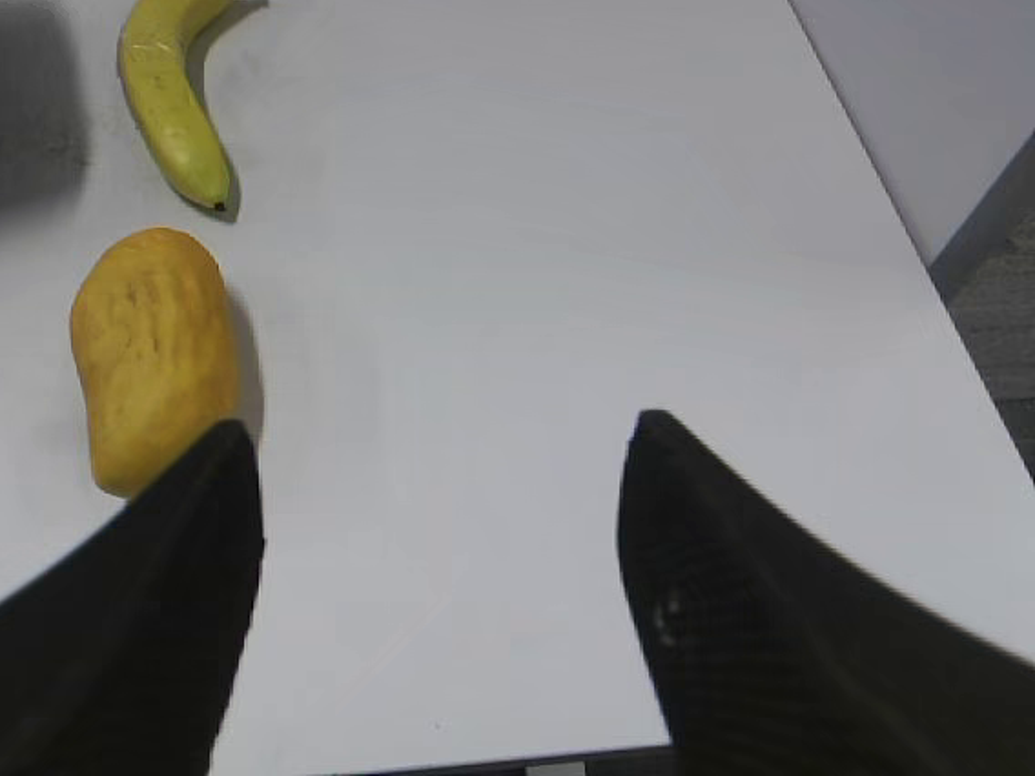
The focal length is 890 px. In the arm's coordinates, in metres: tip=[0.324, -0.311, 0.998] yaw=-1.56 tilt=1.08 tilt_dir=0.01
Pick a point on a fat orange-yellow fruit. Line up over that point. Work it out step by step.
Fat orange-yellow fruit: at (153, 348)
Going straight down, the gripper lands: below the picture
Gap right in the picture ≈ -0.105 m
Gap up in the picture ≈ 0.138 m
Picture right, in the arm's axes = (cos(yaw), sin(yaw)) = (cos(-1.56), sin(-1.56)) = (0.011, -1.000)
Picture up, in the arm's axes = (-sin(yaw), cos(yaw)) = (1.000, 0.011)
Move = gap right × picture right + gap up × picture up = -0.105 × (0.011, -1.000) + 0.138 × (1.000, 0.011) = (0.137, 0.107) m
New position = tip + move = (0.324, -0.311) + (0.137, 0.107) = (0.461, -0.204) m
Distance to move = √(0.137² + 0.107²) = 0.174 m
Lined up already (within 0.02 m)? 0.174 ≥ 0.02, so no
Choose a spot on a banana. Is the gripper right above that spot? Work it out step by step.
Banana: at (179, 6)
Going straight down, the gripper lands: below the picture
Gap right in the picture ≈ -0.135 m
Gap up in the picture ≈ 0.369 m
Picture right, in the arm's axes = (cos(yaw), sin(yaw)) = (cos(-1.56), sin(-1.56)) = (0.011, -1.000)
Picture up, in the arm's axes = (-sin(yaw), cos(yaw)) = (1.000, 0.011)
Move = gap right × picture right + gap up × picture up = -0.135 × (0.011, -1.000) + 0.369 × (1.000, 0.011) = (0.368, 0.139) m
New position = tip + move = (0.324, -0.311) + (0.368, 0.139) = (0.692, -0.172) m
Distance to move = √(0.368² + 0.139²) = 0.393 m
Lined up (within 0.02 m)? 0.393 ≥ 0.02, so no
